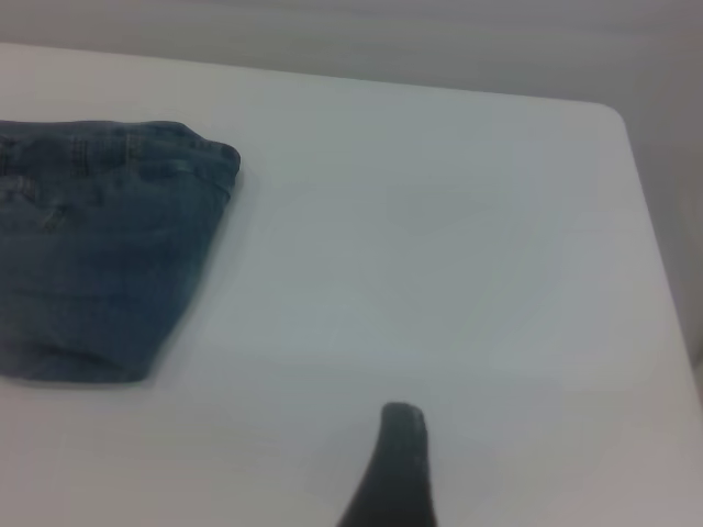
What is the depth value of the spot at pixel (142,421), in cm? 46.5 centimeters.
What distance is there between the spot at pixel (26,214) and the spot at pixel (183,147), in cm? 14.1 centimeters.
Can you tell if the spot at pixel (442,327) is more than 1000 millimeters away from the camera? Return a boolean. False
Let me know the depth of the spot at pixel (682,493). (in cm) 46.6 centimeters.
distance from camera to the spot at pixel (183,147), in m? 0.594 meters.
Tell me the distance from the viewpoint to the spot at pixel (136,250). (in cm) 50.9 centimeters.
